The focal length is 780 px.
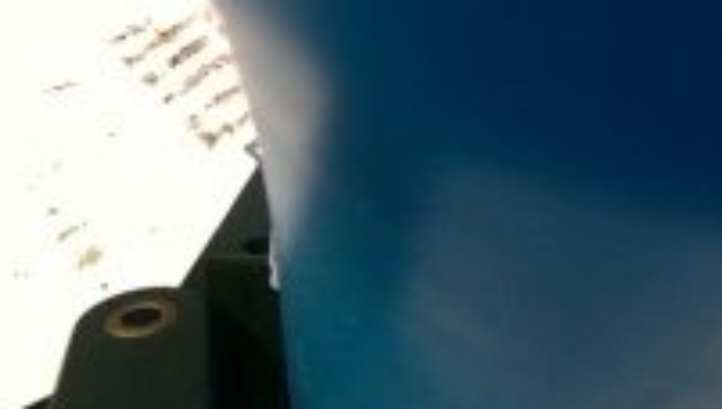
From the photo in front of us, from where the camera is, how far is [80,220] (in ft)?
0.671

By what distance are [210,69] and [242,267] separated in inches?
6.21

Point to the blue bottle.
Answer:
[698, 66]

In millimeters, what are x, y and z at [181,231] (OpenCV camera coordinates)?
(-43, 6, 198)

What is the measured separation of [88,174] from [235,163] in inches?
1.52

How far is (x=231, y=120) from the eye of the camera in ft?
0.720

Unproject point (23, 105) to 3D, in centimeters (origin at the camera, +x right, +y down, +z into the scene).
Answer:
(-9.5, -2.9, 23.2)

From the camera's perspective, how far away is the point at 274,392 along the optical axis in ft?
0.281

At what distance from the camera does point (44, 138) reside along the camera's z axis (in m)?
0.223

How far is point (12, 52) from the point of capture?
248 mm

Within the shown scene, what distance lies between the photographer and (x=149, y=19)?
0.250 metres

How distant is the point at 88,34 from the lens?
9.82 inches

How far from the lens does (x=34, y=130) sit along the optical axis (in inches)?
8.89
